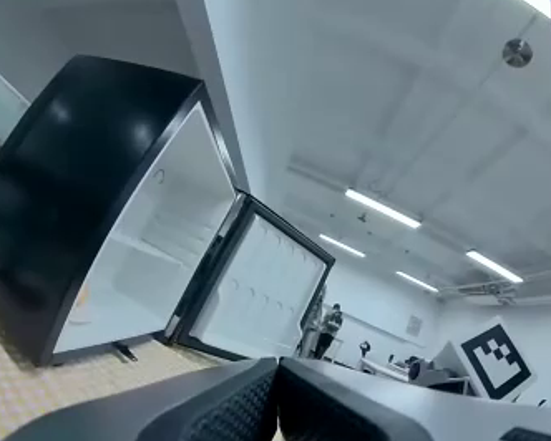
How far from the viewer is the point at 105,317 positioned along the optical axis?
44.2 cm

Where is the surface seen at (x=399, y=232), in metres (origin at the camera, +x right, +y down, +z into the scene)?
(2.782, 0.263, 5.309)

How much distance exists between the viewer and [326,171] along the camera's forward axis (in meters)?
4.826

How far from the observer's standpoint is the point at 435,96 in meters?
2.506

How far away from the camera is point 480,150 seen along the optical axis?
2748 millimetres

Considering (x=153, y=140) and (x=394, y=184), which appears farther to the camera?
(x=394, y=184)

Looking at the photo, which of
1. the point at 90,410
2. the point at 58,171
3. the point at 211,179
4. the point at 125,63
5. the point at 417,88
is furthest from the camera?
the point at 417,88

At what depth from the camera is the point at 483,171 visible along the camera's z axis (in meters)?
2.997

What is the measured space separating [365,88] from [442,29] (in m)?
1.164

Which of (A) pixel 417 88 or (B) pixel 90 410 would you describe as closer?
(B) pixel 90 410

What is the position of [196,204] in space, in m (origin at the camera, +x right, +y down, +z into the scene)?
(-0.227, -0.047, 0.706)

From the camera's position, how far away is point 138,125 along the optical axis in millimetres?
321

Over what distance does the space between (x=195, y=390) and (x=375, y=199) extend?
3829mm

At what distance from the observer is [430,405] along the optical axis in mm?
57

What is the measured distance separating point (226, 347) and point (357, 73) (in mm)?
3200

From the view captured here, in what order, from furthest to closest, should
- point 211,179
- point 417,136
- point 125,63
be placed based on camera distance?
point 417,136, point 211,179, point 125,63

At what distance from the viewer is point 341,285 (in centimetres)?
616.5

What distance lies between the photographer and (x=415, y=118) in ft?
9.554

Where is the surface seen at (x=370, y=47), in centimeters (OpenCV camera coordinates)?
(103.7, -191.1, 236.7)

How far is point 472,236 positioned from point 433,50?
3.890m

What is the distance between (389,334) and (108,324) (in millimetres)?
6667

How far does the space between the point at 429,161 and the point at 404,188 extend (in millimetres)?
844

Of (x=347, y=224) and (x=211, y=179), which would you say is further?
(x=347, y=224)
